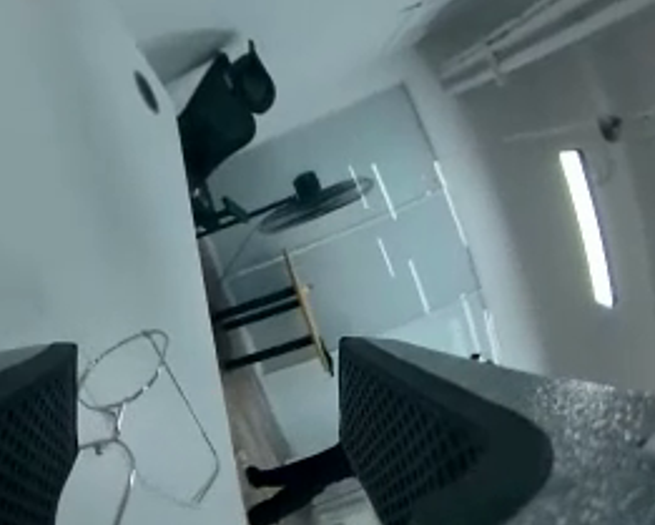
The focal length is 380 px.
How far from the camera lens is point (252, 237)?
359.2 centimetres

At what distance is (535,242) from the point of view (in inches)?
152.20

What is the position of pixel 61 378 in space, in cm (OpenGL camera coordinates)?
(-5.8, -3.0, -7.5)

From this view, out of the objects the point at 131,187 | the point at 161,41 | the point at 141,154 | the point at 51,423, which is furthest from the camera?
the point at 161,41

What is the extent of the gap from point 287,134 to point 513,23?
6.910 ft

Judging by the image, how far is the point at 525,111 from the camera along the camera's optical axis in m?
3.613

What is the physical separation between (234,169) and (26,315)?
3.511 metres

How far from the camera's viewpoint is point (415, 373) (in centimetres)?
8.3

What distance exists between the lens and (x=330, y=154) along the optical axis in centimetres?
353.5

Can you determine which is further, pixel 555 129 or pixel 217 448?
pixel 555 129

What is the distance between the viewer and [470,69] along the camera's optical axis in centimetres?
305.0

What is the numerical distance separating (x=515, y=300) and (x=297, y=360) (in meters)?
2.238

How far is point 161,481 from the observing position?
0.727 feet

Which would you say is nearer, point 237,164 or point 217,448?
point 217,448

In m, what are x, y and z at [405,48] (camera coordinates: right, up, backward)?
(0.859, 2.001, -3.387)

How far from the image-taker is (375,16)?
196.9 cm

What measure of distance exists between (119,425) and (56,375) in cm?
15.4

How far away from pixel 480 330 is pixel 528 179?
1534 mm

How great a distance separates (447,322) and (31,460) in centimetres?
413.7

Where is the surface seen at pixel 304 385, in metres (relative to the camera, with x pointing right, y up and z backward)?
(-0.171, -1.092, -3.485)

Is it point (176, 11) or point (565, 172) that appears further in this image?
point (565, 172)

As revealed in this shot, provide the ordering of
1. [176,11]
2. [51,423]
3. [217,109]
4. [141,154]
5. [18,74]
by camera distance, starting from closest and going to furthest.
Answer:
1. [51,423]
2. [18,74]
3. [141,154]
4. [176,11]
5. [217,109]

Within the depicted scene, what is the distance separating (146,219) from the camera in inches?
12.90
